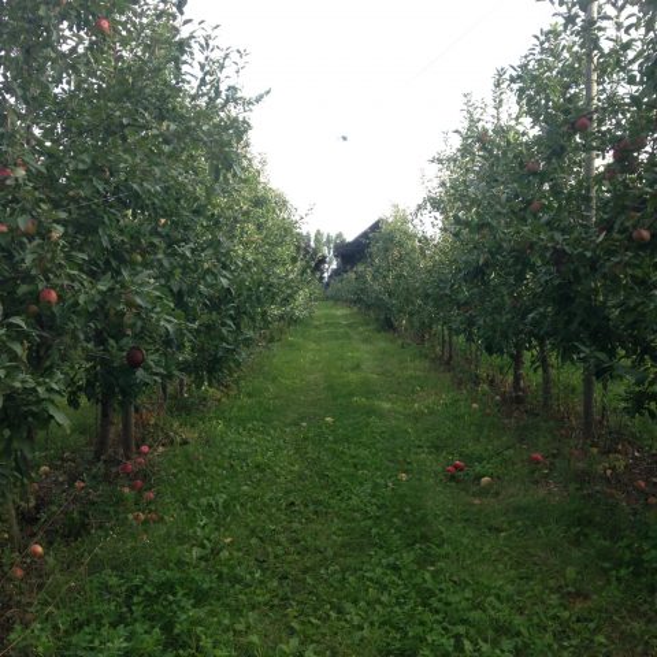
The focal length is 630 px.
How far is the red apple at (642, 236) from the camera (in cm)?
407.0
